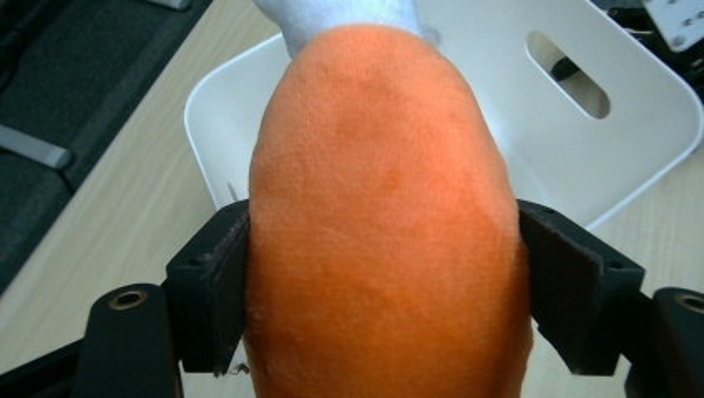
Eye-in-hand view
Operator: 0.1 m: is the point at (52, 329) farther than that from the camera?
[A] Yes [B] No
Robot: [A] Yes
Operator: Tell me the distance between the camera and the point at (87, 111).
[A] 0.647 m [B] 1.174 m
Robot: [B] 1.174 m
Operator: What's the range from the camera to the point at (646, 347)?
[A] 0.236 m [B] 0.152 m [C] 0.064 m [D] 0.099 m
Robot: [C] 0.064 m
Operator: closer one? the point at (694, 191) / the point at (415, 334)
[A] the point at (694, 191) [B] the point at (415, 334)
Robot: [B] the point at (415, 334)
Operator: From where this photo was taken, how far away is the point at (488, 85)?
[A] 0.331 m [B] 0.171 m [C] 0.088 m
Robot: [A] 0.331 m
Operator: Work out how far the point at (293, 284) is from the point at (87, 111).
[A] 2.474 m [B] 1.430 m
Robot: [B] 1.430 m
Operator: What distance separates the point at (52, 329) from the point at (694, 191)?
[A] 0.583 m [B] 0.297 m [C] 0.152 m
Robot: [A] 0.583 m
